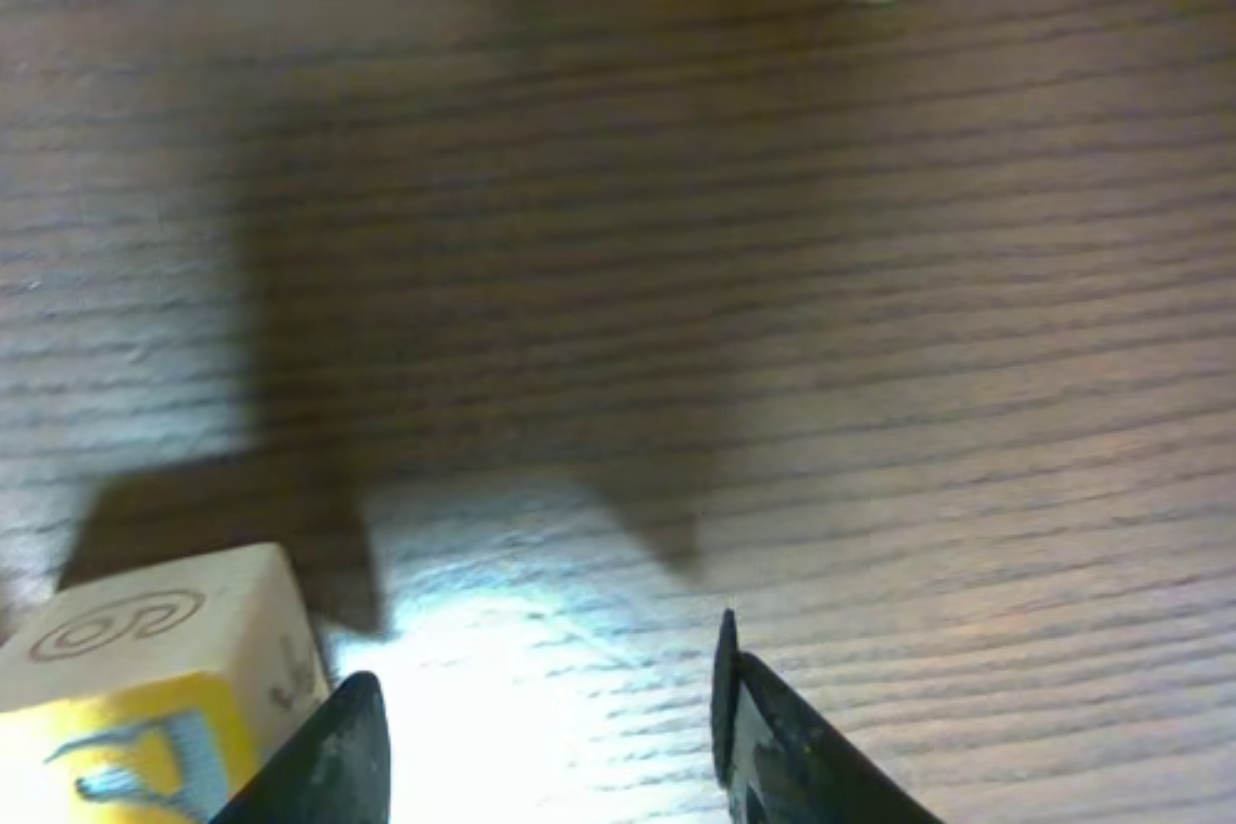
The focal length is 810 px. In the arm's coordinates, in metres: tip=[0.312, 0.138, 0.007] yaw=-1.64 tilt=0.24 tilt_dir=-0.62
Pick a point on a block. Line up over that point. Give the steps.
Block: pixel (144, 691)
Going straight down, the gripper lands at: (519, 665)
Error right in the picture ≈ -0.040 m
Error up in the picture ≈ 0.013 m, ignoring height (the point only appears below the landing spot because of the viewpoint)
Picture right, in the arm's axes = (cos(yaw), sin(yaw)) = (cos(-1.64), sin(-1.64)) = (-0.069, -0.998)
Picture up, in the arm's axes = (-sin(yaw), cos(yaw)) = (0.998, -0.069)
Move = error right * picture right + error up * picture up = -0.040 * (-0.069, -0.998) + 0.013 * (0.998, -0.069) = (0.016, 0.039) m
Target = tip + move = (0.312, 0.138) + (0.016, 0.039) = (0.328, 0.177) m
Length of the move = sqrt(0.016^2 + 0.039^2) = 0.042 m
Lined up before moving (within 0.02 m)? 0.042 >= 0.02, so no
